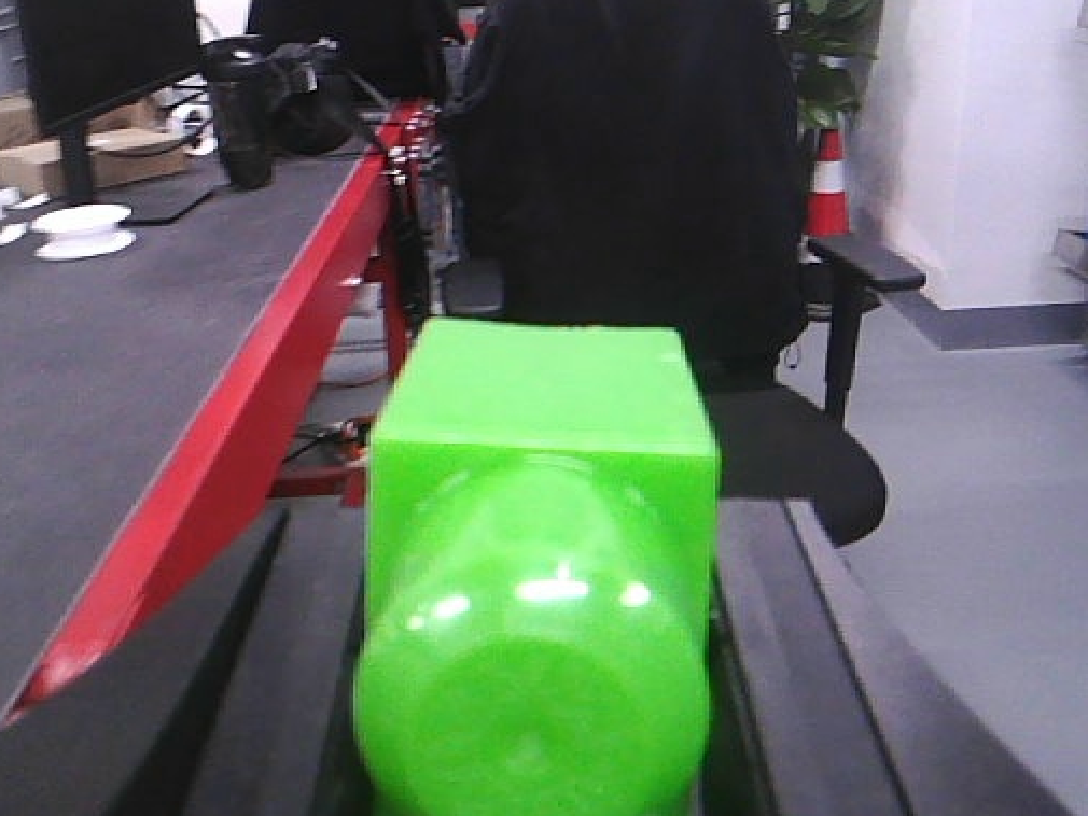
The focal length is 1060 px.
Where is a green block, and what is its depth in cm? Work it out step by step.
Pixel: (541, 451)
Edge pixels: (364, 573), (712, 584)
Apparent size = sqrt((712 - 364)^2 + (584 - 573)^2) = 348 px
Real size ≈ 3.0 cm
Depth = focal length * real size / apparent size = 1060 * 3.0 / 348 = 9.1 cm
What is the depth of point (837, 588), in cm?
9.7
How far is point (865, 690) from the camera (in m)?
0.083
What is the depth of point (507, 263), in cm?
166.1
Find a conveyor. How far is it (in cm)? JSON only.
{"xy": [24, 427], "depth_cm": 83.6}
